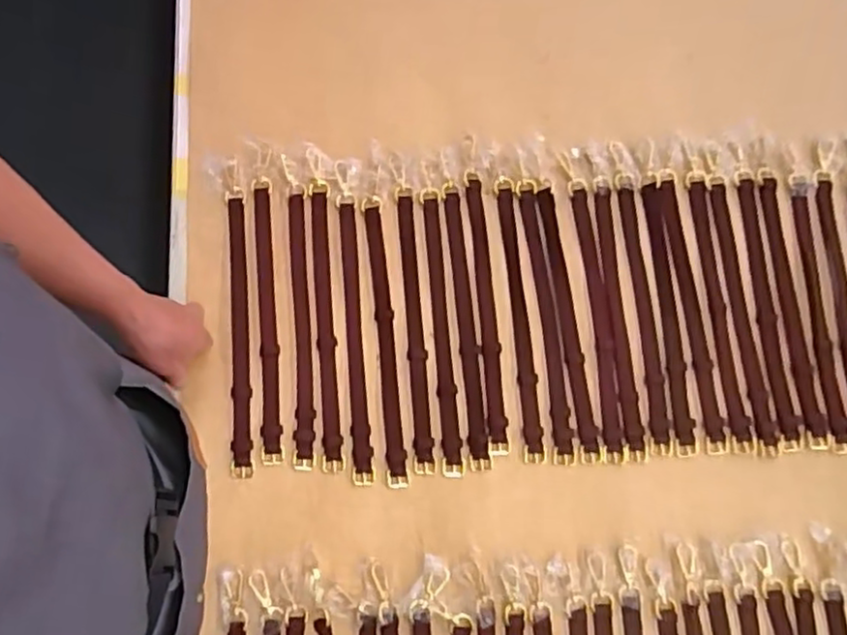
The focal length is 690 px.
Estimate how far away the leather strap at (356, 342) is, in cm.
70.6
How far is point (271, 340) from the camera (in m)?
0.70
